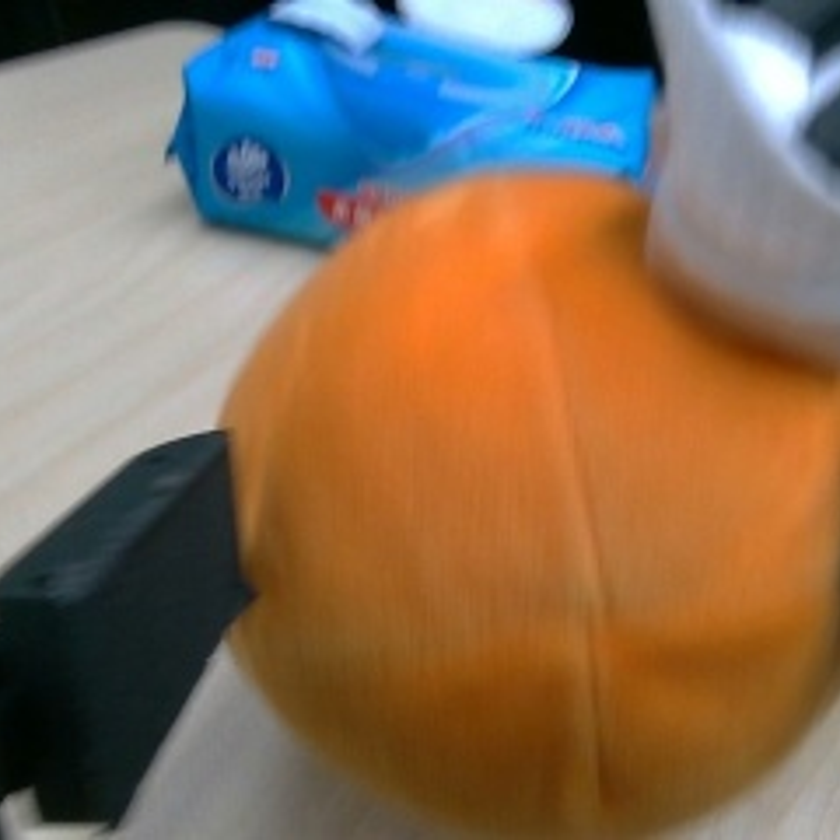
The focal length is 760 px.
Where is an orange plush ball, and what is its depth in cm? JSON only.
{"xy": [544, 635], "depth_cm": 7.5}
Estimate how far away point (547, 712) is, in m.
0.077
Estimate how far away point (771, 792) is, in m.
0.174
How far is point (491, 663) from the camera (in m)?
0.077
